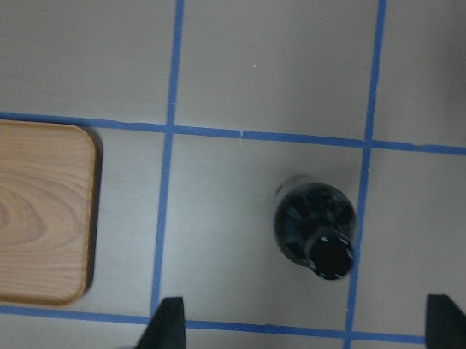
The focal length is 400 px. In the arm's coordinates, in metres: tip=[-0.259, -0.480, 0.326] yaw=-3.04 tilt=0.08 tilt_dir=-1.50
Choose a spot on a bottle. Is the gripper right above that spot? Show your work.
Bottle: at (315, 221)
Spot straight below the gripper: (286, 229)
Gap right in the image ≈ 0.022 m
Gap up in the image ≈ 0.010 m
Image right, in the arm's axes = (cos(yaw), sin(yaw)) = (cos(-3.04), sin(-3.04)) = (-0.995, -0.101)
Image up, in the arm's axes = (-sin(yaw), cos(yaw)) = (0.101, -0.995)
Move = gap right * image right + gap up * image up = 0.022 * (-0.995, -0.101) + 0.010 * (0.101, -0.995) = (-0.021, -0.012) m
Target = tip + move = (-0.259, -0.480) + (-0.021, -0.012) = (-0.280, -0.492) m
Distance to move = sqrt((-0.021)^2 + (-0.012)^2) = 0.024 m
Lined up (within 0.02 m)? 0.024 >= 0.02, so no
